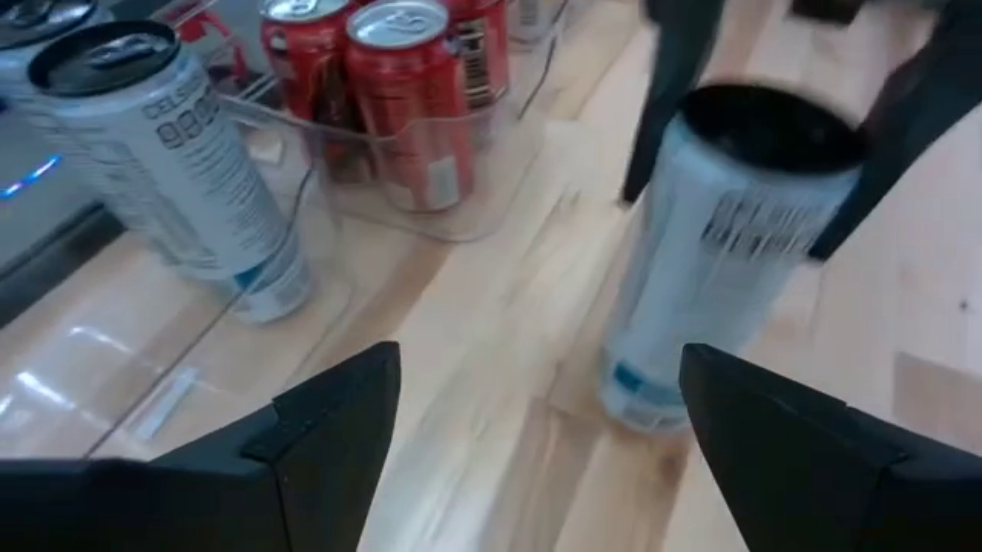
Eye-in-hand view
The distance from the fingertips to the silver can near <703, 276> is 7.9 centimetres.
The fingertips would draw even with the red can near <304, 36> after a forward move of 21.1 centimetres.
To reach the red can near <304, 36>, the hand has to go left.
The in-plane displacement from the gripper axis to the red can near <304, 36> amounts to 11.8 centimetres left and 9.0 centimetres up.
